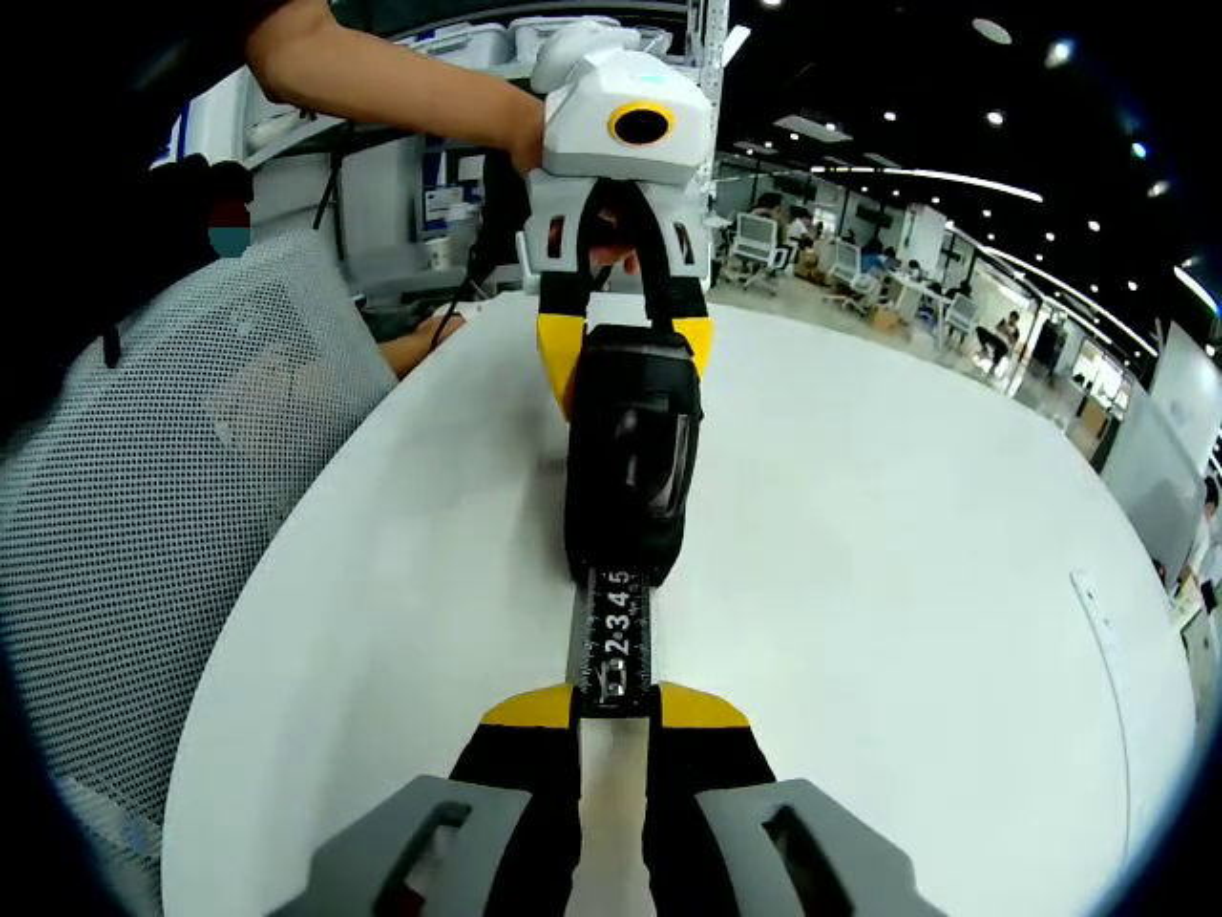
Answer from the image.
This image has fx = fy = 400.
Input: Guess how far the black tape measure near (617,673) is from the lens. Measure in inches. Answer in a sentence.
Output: From where the picture was taken, the black tape measure near (617,673) is about 4.7 inches away.
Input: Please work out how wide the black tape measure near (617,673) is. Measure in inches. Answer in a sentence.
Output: The width of the black tape measure near (617,673) is 0.9 inches.
